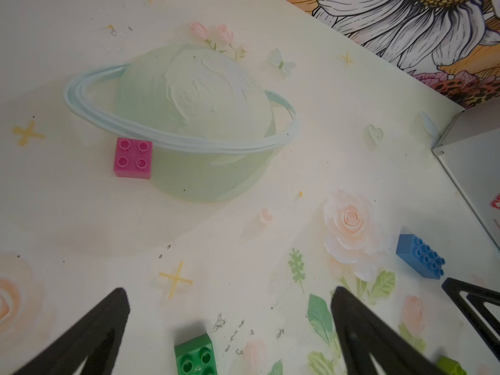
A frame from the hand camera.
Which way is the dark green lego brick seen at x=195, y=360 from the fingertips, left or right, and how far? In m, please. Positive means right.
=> -0.030
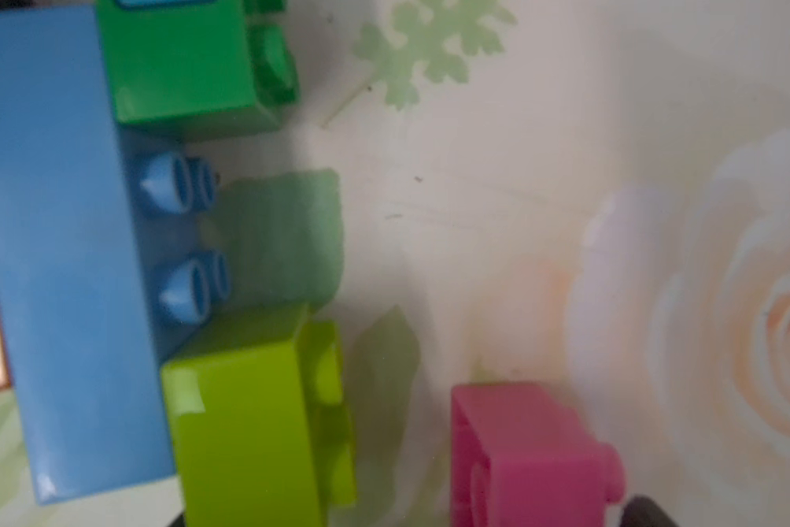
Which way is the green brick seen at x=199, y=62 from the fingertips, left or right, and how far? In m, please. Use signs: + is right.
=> -0.033
